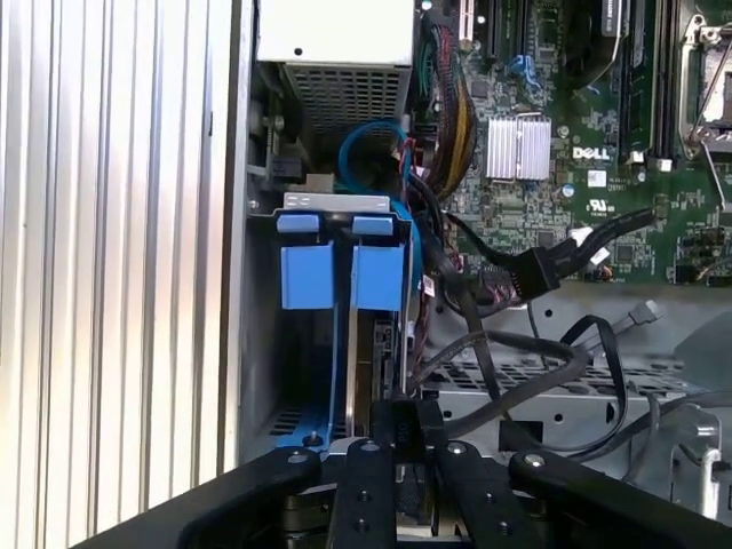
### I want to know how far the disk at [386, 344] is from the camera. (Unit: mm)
Around 194 mm

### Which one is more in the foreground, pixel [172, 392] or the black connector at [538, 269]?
The black connector at [538, 269]

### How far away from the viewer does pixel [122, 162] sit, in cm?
Around 34.5 cm

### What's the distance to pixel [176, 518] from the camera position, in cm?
Around 8.5 cm

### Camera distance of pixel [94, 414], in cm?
Around 34.7 cm

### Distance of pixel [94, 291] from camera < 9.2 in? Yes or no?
No

